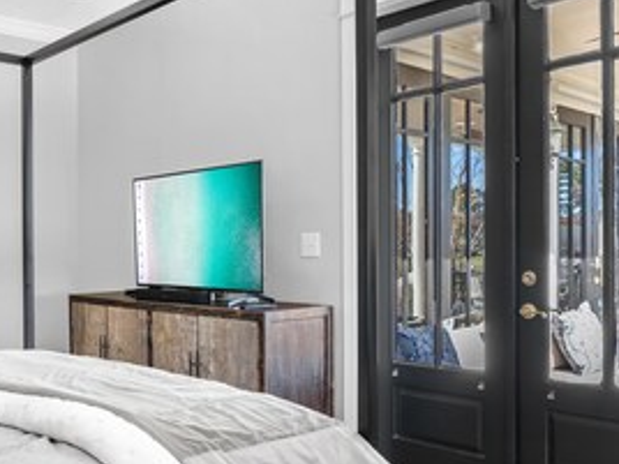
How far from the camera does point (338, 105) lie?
3.61m

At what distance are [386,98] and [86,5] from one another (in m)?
2.23

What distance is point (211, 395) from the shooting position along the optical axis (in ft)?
5.93

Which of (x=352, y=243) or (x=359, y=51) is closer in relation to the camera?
(x=359, y=51)

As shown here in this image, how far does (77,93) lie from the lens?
5.19 meters

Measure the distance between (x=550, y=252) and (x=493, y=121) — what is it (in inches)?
23.0

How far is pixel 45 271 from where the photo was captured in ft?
16.3

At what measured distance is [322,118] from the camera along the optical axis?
3680mm

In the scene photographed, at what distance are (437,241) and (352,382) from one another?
2.41 ft

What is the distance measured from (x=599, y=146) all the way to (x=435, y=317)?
3.12ft

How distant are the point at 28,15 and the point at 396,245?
2.95 meters

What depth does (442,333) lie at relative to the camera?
136 inches

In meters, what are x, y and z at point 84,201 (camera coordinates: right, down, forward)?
(-1.54, -0.20, 5.08)

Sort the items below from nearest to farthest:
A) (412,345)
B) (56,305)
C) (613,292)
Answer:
(613,292), (412,345), (56,305)

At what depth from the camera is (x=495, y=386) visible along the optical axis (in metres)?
3.27

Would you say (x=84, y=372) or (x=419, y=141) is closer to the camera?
(x=84, y=372)

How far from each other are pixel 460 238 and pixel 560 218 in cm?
43

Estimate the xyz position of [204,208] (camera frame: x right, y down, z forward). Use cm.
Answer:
(-53, -11, 379)

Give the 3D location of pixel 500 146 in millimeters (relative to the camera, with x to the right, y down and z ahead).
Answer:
(749, -341, 3295)

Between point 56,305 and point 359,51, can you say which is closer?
point 359,51

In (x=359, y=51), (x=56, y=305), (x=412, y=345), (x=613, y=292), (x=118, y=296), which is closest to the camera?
(x=359, y=51)

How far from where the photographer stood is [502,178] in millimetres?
3287

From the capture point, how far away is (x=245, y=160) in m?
4.03
